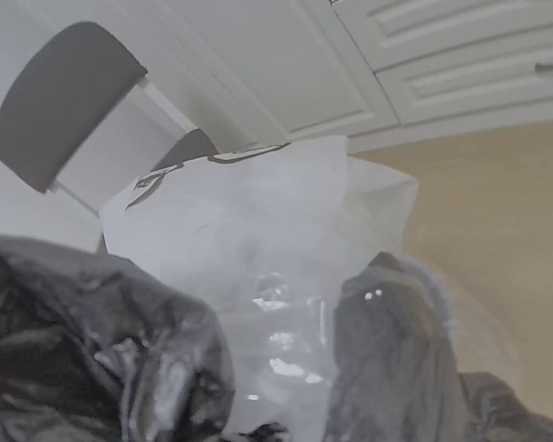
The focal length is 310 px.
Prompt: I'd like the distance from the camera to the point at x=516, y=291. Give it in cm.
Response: 48.7 cm from the camera.

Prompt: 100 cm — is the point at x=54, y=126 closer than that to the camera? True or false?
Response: True.

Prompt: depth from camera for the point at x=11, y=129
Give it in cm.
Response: 53.2 cm, roughly.

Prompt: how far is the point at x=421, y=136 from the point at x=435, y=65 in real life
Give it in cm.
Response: Somewhere around 23.8 cm.

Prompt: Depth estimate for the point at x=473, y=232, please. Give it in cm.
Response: The point at x=473, y=232 sits about 60.2 cm away.

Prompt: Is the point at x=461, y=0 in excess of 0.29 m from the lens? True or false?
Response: True.

